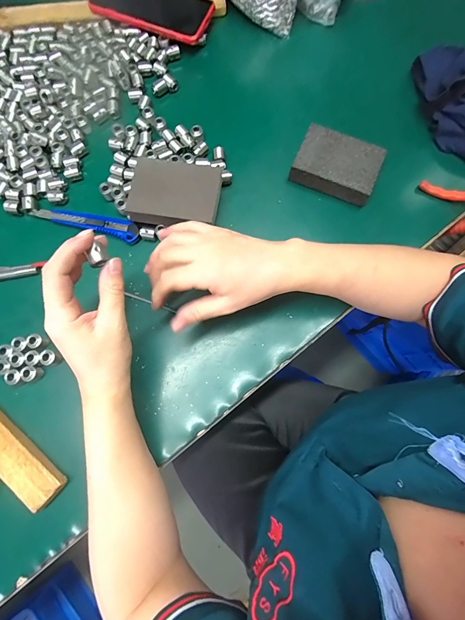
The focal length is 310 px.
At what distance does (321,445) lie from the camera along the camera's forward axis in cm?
28.1

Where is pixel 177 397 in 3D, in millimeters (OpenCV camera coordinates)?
(-60, 95, 336)

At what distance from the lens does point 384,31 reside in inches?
19.50

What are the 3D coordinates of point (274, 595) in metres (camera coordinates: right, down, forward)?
(0.030, 0.205, 0.222)

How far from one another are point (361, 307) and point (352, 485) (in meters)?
0.178

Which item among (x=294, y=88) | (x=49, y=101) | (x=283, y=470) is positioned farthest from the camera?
(x=294, y=88)

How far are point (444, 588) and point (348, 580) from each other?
54 millimetres

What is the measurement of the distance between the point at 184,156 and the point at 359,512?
405 mm

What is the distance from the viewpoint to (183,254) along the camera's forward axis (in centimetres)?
28.1

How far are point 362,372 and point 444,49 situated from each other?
86.4 cm

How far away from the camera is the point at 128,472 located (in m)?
0.264

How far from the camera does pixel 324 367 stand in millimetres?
1074

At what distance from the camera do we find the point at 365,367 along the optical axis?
104.8cm

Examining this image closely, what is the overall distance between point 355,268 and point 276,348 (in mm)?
118

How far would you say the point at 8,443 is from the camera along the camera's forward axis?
1.008ft

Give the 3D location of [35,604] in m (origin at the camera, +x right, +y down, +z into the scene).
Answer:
(-0.474, 0.711, 0.746)

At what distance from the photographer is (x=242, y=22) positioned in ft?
1.501

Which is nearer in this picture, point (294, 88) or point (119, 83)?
point (119, 83)

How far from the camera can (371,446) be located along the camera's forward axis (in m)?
0.242

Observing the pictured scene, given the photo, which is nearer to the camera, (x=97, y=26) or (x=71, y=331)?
(x=71, y=331)

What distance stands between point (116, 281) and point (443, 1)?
2.043 ft

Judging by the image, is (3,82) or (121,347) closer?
(121,347)

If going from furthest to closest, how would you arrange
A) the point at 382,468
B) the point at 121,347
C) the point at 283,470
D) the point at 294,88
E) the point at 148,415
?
the point at 294,88 > the point at 148,415 > the point at 283,470 > the point at 121,347 > the point at 382,468
